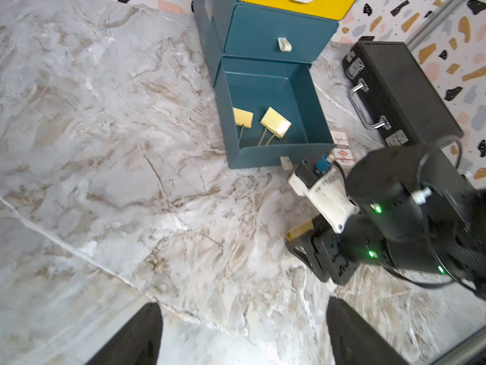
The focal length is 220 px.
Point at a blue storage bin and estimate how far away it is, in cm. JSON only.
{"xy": [250, 25], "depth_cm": 31.7}
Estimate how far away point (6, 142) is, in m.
0.280
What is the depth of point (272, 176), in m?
0.400
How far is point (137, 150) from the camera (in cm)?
33.2
